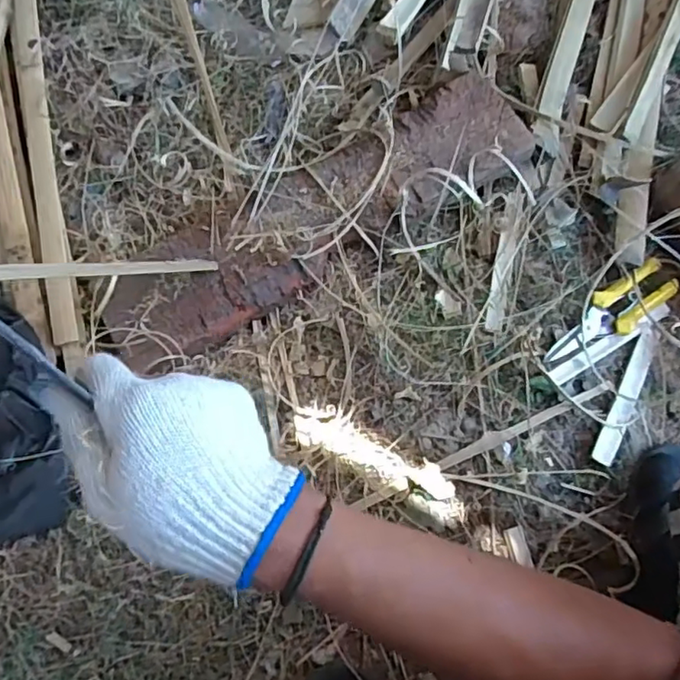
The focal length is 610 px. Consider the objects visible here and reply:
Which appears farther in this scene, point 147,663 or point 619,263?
point 619,263

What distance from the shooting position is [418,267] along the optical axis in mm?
640

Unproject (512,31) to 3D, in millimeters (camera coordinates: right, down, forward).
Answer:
(217, -388, 740)

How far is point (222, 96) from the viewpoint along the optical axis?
71.4 centimetres

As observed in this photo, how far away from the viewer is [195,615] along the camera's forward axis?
571 mm

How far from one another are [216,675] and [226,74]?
641mm

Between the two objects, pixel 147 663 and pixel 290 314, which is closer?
pixel 147 663

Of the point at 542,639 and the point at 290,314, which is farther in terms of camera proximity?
the point at 290,314

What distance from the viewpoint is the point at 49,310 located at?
61.6 cm

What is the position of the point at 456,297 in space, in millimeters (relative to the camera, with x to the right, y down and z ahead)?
(124, -45, 640)

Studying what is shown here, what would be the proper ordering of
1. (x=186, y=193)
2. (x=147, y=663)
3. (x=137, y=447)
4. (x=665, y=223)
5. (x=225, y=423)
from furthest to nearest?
(x=186, y=193), (x=665, y=223), (x=147, y=663), (x=225, y=423), (x=137, y=447)

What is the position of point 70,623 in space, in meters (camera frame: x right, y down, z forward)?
(-0.242, 0.254, 0.561)

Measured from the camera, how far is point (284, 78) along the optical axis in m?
0.705

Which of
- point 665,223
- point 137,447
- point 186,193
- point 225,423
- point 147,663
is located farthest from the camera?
point 186,193

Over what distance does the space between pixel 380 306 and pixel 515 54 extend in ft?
1.211

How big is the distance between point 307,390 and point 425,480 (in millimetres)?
148

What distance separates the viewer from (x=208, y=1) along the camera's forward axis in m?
0.738

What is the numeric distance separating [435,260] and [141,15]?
467 mm

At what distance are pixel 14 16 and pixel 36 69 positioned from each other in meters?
0.102

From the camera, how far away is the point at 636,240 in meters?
0.617

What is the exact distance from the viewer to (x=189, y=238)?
63.0 cm

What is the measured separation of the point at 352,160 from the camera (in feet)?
2.102

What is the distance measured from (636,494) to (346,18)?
23.86 inches
